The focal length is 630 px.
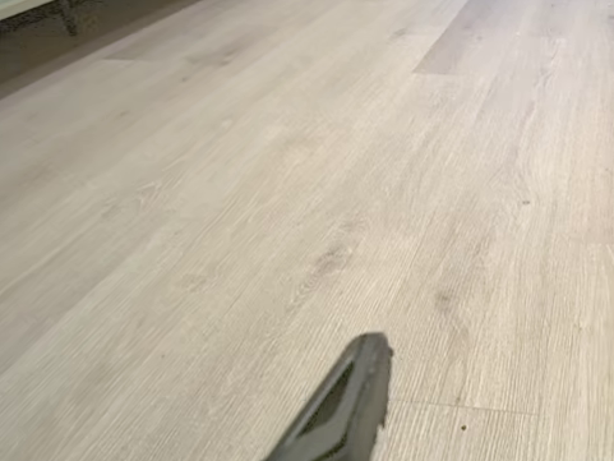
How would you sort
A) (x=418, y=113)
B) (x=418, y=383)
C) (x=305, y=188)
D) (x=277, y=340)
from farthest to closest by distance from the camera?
1. (x=418, y=113)
2. (x=305, y=188)
3. (x=277, y=340)
4. (x=418, y=383)

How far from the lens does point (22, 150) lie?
51.99 inches

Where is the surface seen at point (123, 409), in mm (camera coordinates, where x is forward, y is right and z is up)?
(709, -173, -179)

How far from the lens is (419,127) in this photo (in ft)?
3.908

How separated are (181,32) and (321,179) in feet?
3.213

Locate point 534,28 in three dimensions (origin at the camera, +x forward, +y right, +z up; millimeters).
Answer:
(1635, 595, 547)

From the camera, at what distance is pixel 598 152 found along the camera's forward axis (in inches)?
39.58

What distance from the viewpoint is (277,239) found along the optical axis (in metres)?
0.931

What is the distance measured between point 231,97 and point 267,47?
0.319 m

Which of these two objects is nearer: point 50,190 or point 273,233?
point 273,233

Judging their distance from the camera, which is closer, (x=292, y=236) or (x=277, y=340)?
(x=277, y=340)

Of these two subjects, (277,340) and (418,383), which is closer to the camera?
(418,383)

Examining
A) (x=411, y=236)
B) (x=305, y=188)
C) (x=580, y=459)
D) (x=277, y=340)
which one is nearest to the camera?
(x=580, y=459)

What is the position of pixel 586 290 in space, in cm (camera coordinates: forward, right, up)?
(71.6, 33.1, -7.4)

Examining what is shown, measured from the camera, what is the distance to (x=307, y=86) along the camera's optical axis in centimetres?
143.6

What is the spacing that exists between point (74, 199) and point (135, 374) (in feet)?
1.483

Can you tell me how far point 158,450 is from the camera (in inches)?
25.72

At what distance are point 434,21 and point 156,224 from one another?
110.1 cm

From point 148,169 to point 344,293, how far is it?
0.507 m

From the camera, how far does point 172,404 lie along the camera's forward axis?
0.700 m

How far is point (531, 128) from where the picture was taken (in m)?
1.121

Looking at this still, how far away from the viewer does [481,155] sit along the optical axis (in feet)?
3.468

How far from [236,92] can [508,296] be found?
2.902 feet
